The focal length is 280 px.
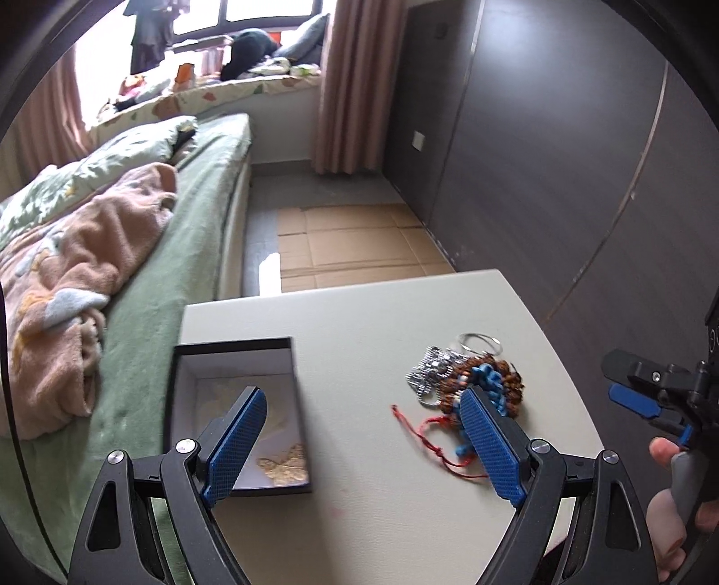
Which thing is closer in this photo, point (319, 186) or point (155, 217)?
point (155, 217)

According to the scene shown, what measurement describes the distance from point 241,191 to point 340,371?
937mm

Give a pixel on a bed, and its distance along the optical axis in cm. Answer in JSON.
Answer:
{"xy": [189, 216], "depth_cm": 41.6}

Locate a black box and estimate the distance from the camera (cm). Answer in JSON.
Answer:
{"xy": [217, 389], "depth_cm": 22.4}

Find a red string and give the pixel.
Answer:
[436,450]

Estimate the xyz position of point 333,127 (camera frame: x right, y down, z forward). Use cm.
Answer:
(-15.1, -99.2, 123.7)

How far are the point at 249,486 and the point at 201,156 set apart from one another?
0.843 m

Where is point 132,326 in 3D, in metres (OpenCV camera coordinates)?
(-0.278, 0.016, 0.249)

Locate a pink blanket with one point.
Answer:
(77,270)

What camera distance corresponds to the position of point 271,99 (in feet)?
3.689

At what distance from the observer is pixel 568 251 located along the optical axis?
0.542 metres

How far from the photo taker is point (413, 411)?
0.784 ft

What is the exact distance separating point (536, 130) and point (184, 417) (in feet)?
3.034

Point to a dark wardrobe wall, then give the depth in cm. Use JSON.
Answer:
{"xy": [562, 158], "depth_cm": 48.0}

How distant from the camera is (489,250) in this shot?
84.9 cm

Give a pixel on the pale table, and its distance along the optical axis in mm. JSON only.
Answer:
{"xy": [360, 518], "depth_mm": 173}

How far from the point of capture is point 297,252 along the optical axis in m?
1.049

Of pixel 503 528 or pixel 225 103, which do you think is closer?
pixel 503 528

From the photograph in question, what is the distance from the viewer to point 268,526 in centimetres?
15.7

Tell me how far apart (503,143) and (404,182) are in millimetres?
761

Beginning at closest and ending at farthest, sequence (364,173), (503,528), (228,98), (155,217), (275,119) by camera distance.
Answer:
(503,528) < (155,217) < (228,98) < (275,119) < (364,173)

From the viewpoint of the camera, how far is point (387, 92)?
1.158 metres

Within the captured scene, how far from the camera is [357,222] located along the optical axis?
1.223 m
